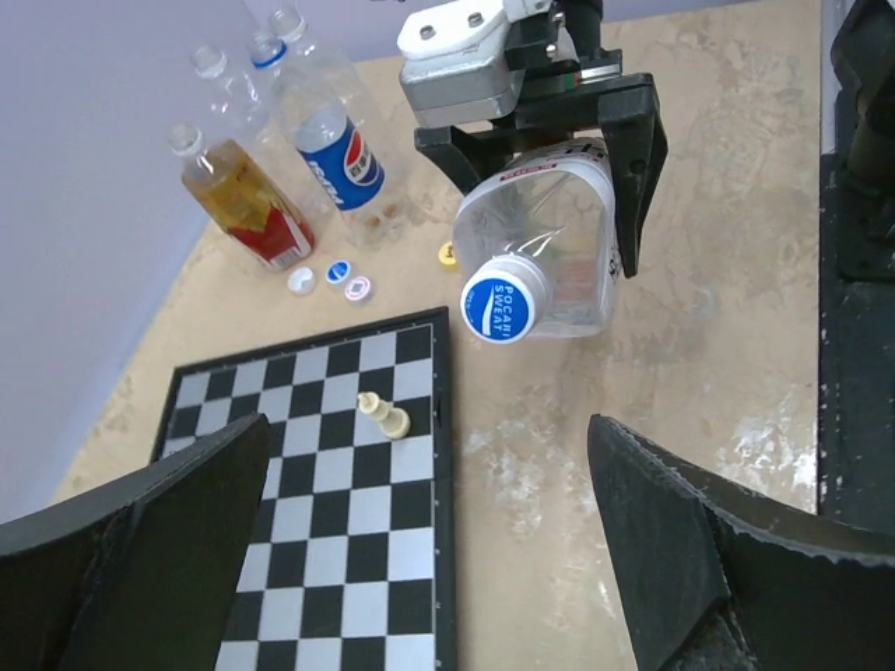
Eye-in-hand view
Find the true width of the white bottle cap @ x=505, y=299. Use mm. 35 mm
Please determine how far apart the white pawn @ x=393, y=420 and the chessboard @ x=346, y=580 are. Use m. 0.124 m
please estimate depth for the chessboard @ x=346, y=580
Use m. 0.405 m
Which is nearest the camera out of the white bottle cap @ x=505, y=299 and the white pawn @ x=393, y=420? the white bottle cap
